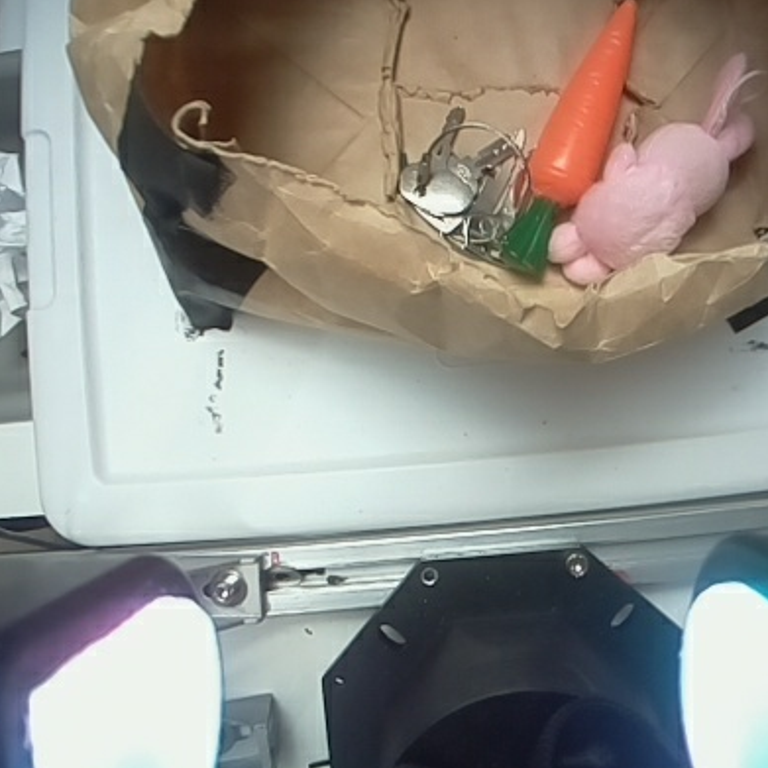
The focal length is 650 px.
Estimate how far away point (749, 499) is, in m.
0.273
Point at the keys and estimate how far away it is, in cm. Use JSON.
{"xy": [462, 179], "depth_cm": 28.1}
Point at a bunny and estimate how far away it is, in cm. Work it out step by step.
Location: (664, 181)
Endpoints: (630, 144), (707, 211)
Apparent span = sqrt((707 - 630)**2 + (211 - 144)**2) = 102 px
True span ~ 4.0 cm
Distance from the camera = focal length * true span / apparent span = 650 * 4.0 / 102 = 25.5 cm
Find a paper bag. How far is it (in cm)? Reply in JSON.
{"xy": [323, 248], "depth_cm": 16.4}
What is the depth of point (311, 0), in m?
0.289
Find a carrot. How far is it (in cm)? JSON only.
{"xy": [586, 89], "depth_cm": 26.4}
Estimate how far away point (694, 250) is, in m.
0.266
